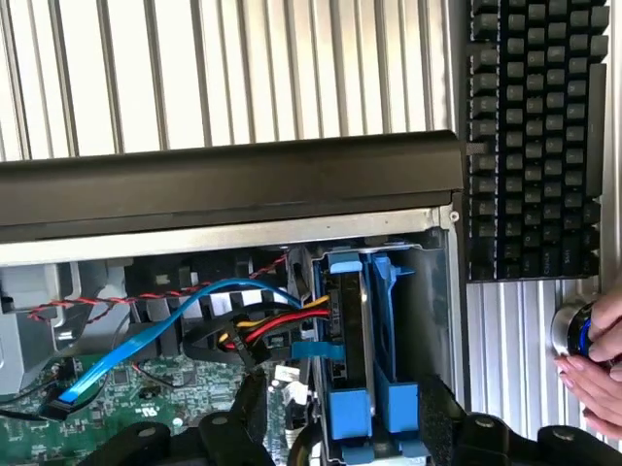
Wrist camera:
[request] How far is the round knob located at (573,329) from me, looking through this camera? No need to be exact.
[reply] It's roughly 35 centimeters from the lens.
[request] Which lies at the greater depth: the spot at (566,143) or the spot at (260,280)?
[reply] I think the spot at (566,143).
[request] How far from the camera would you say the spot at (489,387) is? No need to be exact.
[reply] The depth is 38 centimeters.
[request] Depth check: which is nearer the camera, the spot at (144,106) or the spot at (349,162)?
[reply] That would be the spot at (349,162).
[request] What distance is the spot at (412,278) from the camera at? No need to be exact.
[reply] 24 centimeters or so.
